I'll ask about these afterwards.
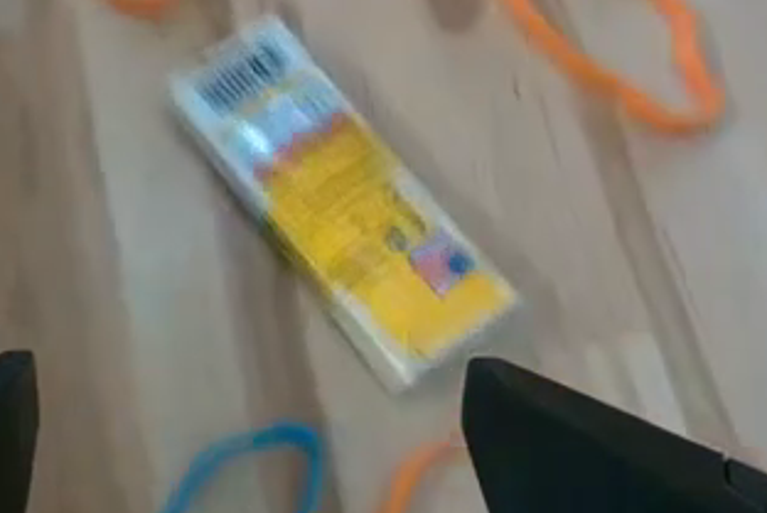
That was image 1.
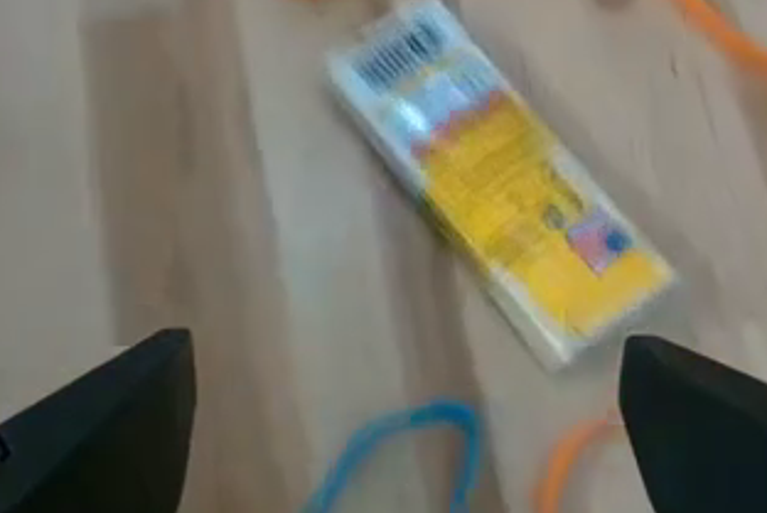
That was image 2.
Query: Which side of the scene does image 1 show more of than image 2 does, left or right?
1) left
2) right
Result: 2) right
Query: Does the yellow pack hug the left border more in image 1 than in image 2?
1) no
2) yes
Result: 2) yes
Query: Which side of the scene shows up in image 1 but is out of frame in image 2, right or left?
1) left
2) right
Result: 2) right
